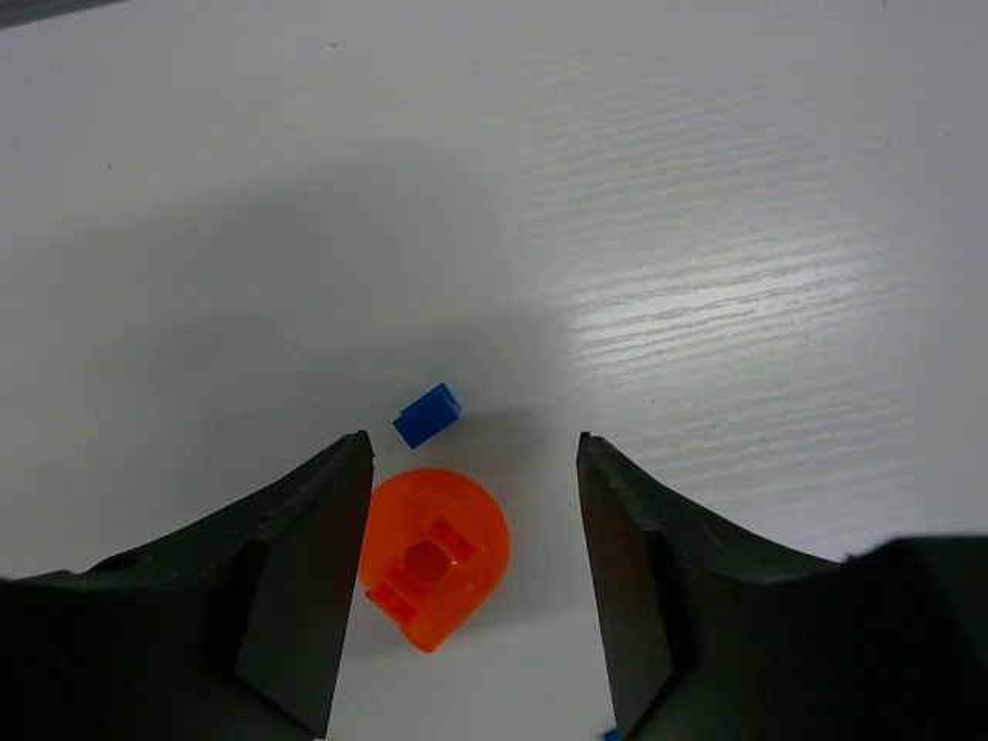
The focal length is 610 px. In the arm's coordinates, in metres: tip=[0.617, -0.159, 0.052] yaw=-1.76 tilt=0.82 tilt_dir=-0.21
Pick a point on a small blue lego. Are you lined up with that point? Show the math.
Small blue lego: at (434, 409)
Going straight down, the gripper lands at: (474, 430)
Error right in the picture: about -0.011 m
Error up in the picture: about 0.007 m
Picture right, in the arm's axes = (cos(yaw), sin(yaw)) = (cos(-1.76), sin(-1.76)) = (-0.188, -0.982)
Picture up, in the arm's axes = (-sin(yaw), cos(yaw)) = (0.982, -0.188)
Move = error right * picture right + error up * picture up = -0.011 * (-0.188, -0.982) + 0.007 * (0.982, -0.188) = (0.009, 0.009) m
Goal = tip + move = (0.617, -0.159) + (0.009, 0.009) = (0.626, -0.150) m
Length of the move = sqrt(0.009^2 + 0.009^2) = 0.013 m
Lined up (within 0.02 m)? 0.013 < 0.02, so yes
